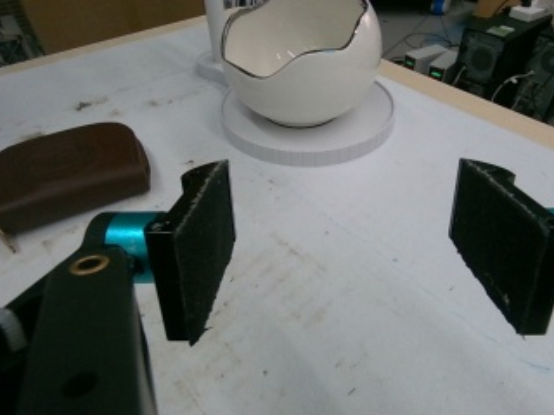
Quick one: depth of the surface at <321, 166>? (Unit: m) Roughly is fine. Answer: 0.31 meters
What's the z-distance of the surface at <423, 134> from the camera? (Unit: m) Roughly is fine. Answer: 0.34 meters
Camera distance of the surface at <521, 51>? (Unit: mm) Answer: 1329 millimeters
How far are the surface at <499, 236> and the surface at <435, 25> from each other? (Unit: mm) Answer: 2771 millimeters
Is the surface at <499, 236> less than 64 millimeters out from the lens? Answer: nope
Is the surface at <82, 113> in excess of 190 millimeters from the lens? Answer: yep
